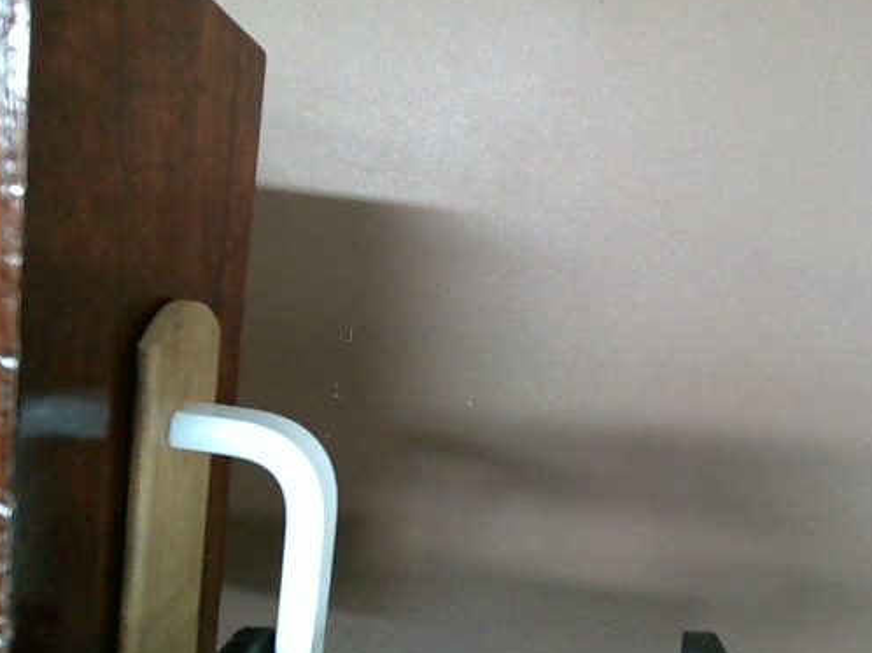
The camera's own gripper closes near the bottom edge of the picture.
How much should the claw move across and up or down to aim at the white handle at (307, 540) in centimeters? Leave out the unit. Use signs: + is left and up.
Answer:
[+3.4, +3.4]
